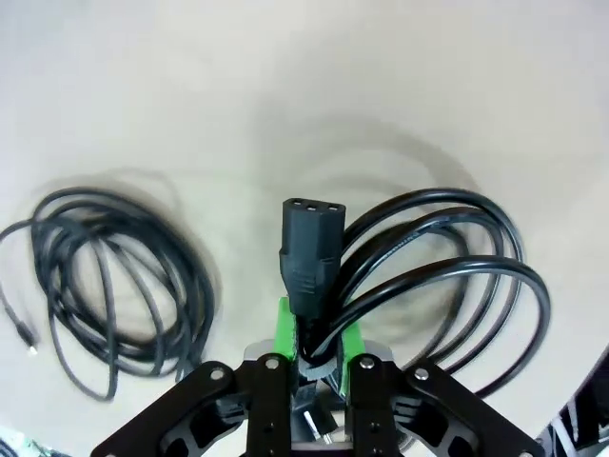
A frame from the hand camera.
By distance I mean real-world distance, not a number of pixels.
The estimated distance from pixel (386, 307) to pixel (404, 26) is 158 mm.
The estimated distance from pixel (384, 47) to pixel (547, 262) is 172 mm.
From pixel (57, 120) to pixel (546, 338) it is 374 mm.
